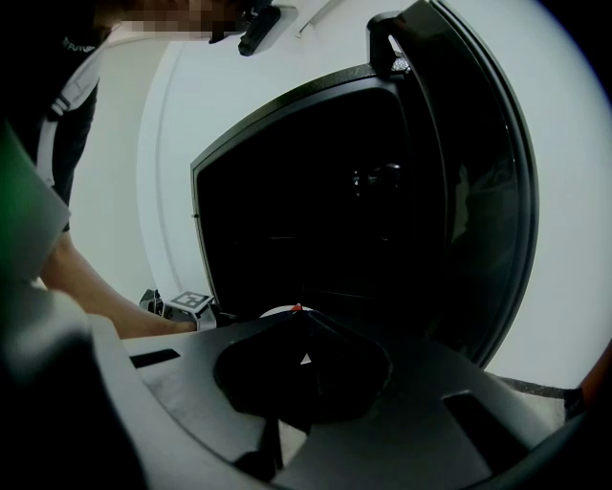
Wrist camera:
**What depth does the camera see pixel [193, 226] at?
(1) 28cm
(2) 53cm**
(2)

**Pixel [207, 292] to pixel [175, 241], how far?
(1) 27cm
(2) 43cm**
(1)

**Depth estimate for pixel [175, 241], please.
(1) 49cm
(2) 29cm**
(1)

**If I'm looking through this camera, how far away is pixel [179, 278]?
(1) 107cm
(2) 51cm**
(2)

**Pixel [177, 264] or pixel [207, 292]: which one is nearer the camera?
(1) pixel [177, 264]
(2) pixel [207, 292]**
(1)

**Along the viewing direction, how far away is pixel [192, 129]?
(1) 45cm
(2) 29cm**
(1)

**From where this photo was taken, how far away is pixel [270, 115]?
(1) 7cm
(2) 13cm**
(2)

